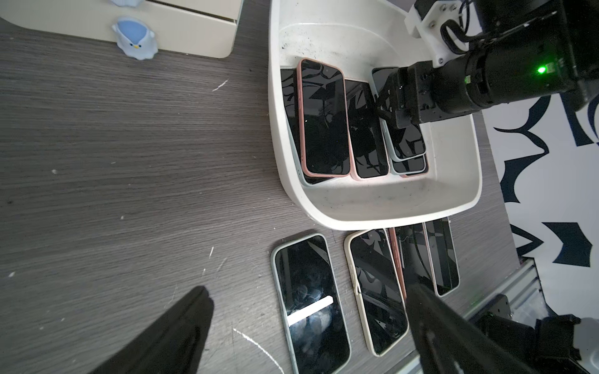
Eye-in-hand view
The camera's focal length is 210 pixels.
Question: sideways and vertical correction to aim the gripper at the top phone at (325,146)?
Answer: 2.8 centimetres to the right and 0.2 centimetres up in the gripper frame.

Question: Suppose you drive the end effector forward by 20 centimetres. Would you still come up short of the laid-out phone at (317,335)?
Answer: nope

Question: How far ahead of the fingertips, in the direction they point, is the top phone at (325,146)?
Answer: Close to 20.1 centimetres.

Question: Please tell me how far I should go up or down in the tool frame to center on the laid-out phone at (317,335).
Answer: The up/down offset of the laid-out phone at (317,335) from the tool axis, in the gripper's frame, is 17.3 centimetres down.

